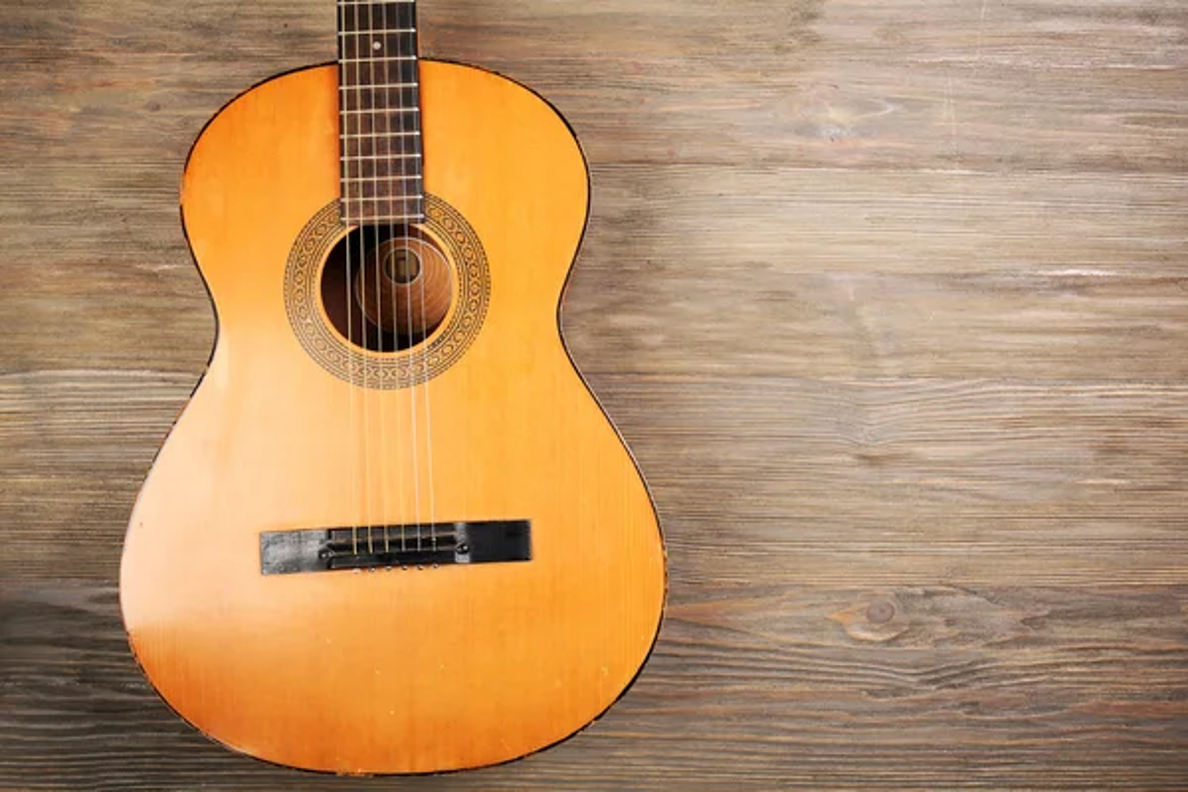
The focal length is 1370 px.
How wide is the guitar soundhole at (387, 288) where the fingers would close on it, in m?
0.086 metres.
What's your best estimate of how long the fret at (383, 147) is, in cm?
5.0 centimetres.
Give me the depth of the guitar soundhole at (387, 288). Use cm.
94.7 centimetres.
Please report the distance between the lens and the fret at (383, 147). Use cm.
91.8 centimetres.
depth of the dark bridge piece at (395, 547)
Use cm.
92.7 centimetres.
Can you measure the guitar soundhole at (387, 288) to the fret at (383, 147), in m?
0.096 metres.
